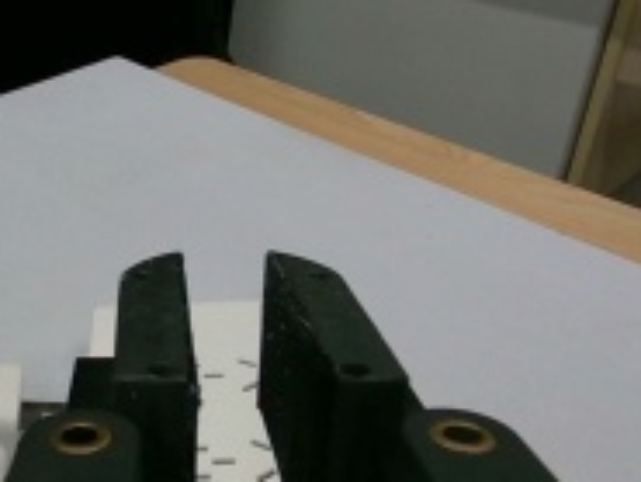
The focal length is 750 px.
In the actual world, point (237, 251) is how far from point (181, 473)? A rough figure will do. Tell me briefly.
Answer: That's roughly 13 inches.
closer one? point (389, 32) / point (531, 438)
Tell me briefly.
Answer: Should be point (531, 438).
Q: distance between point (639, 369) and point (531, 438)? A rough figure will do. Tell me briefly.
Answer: Close to 3 inches.
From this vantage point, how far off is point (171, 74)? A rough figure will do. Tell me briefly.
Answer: Close to 27 inches.
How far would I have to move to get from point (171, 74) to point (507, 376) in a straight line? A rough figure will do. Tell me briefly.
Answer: They're about 17 inches apart.
